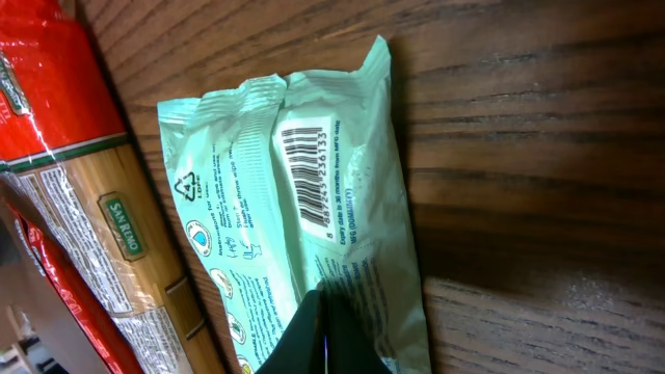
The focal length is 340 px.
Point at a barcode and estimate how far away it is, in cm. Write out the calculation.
Location: (306, 141)
Edge pixels: (303, 120), (308, 231)
Apparent size = √((308 − 303)² + (231 − 120)²) = 111 px
True size ≈ 2.9 cm
Distance from the camera = focal length × true size / apparent size = 340 × 2.9 / 111 = 8.9 cm
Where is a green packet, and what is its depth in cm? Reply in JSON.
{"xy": [283, 159], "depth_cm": 8.9}
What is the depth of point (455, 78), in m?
0.07
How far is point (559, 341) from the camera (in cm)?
8.0
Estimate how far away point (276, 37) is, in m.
0.09
